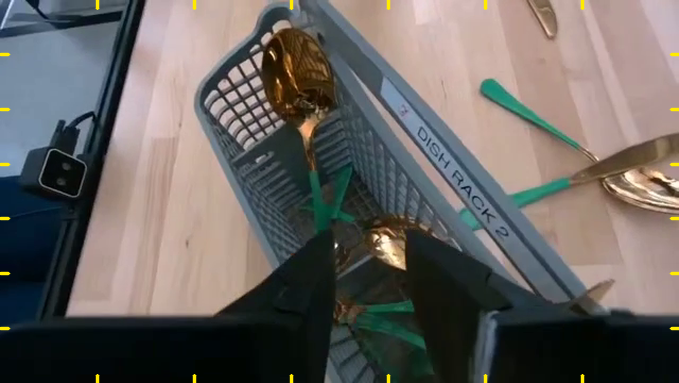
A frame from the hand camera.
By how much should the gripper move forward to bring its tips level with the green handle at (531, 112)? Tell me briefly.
Around 25.0 cm forward.
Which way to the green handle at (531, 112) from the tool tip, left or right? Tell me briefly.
Right!
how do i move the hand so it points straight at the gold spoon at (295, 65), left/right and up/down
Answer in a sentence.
Adjust 3.3 cm to the left and 5.3 cm up.
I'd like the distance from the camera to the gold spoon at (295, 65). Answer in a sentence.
The camera is 18.0 cm from the gold spoon at (295, 65).
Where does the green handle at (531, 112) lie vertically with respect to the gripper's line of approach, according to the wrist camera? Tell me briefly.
Target offset 0.8 cm up.
